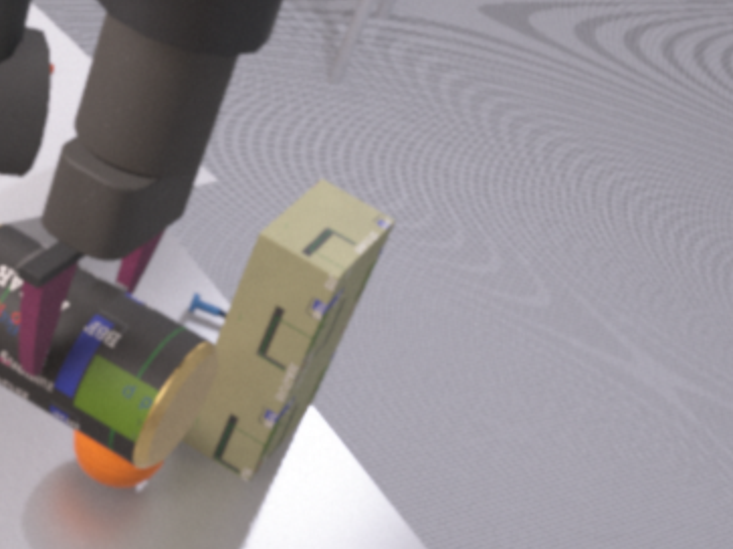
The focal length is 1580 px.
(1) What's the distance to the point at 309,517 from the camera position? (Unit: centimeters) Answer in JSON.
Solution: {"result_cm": 108.2}
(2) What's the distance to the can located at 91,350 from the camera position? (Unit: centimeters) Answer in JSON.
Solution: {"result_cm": 69.3}
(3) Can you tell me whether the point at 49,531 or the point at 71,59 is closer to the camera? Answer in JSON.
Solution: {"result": "point at 49,531"}
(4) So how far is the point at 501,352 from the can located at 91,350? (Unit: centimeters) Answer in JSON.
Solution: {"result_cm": 188.6}
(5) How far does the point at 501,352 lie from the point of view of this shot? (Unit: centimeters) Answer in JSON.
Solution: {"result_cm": 254.7}
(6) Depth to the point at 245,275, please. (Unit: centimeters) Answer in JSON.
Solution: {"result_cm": 101.7}
